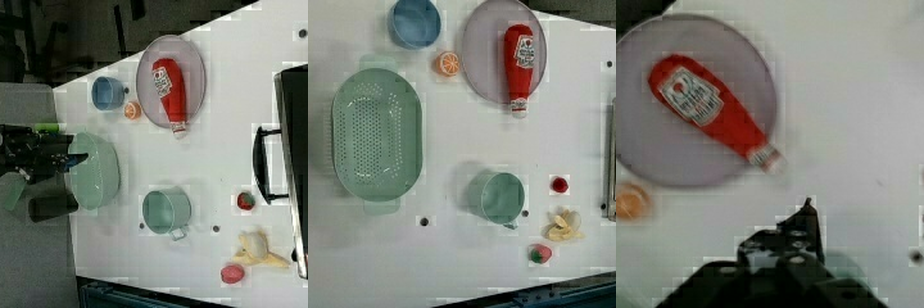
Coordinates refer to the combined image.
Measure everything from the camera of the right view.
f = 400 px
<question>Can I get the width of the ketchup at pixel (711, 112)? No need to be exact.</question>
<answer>6 cm</answer>
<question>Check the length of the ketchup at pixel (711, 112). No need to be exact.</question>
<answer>22 cm</answer>
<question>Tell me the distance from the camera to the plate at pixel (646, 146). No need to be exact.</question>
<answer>57 cm</answer>
